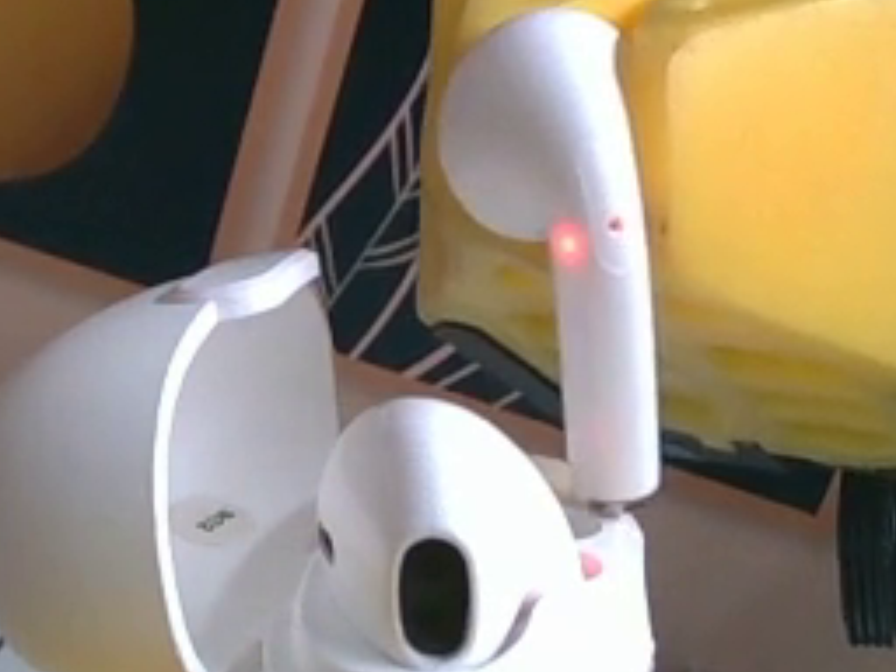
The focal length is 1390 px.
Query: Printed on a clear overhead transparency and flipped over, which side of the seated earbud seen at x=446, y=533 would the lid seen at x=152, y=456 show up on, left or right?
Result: right
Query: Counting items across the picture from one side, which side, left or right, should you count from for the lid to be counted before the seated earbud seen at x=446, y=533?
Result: left
